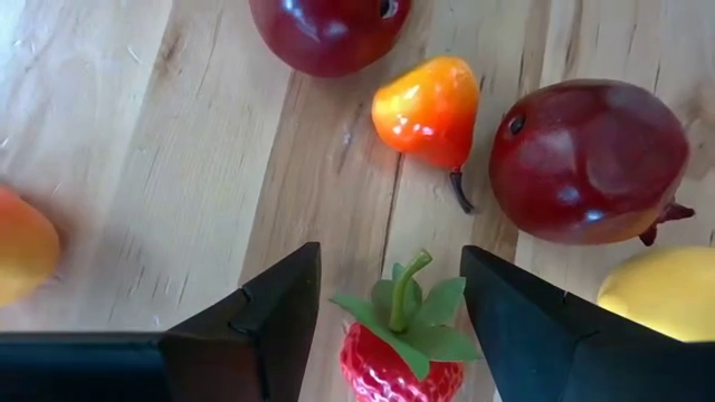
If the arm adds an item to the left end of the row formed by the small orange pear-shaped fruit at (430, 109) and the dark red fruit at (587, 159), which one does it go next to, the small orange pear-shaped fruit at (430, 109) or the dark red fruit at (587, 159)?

The small orange pear-shaped fruit.

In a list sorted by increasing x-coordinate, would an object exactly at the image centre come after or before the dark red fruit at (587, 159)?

Before.

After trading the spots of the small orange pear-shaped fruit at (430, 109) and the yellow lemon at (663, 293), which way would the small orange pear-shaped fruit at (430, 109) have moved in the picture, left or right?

Right.

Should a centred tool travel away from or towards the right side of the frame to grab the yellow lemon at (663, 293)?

Towards.

